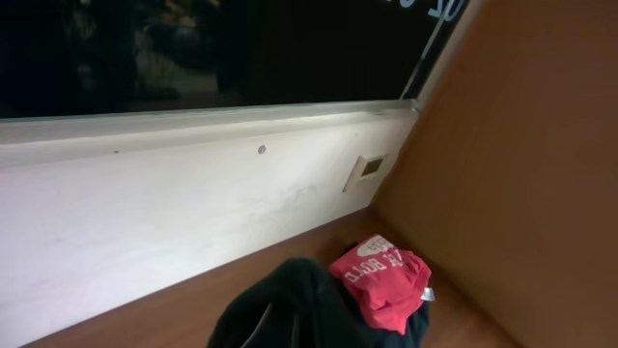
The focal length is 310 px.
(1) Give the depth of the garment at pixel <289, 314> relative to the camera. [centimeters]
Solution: 6.6 centimeters
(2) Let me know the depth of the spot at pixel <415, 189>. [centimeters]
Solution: 97.9 centimeters
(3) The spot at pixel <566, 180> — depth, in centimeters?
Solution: 69.1 centimeters
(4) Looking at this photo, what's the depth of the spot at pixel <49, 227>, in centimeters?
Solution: 40.9 centimeters
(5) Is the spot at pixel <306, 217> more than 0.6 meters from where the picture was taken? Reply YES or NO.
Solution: YES
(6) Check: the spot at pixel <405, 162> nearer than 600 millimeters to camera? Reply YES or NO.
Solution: NO
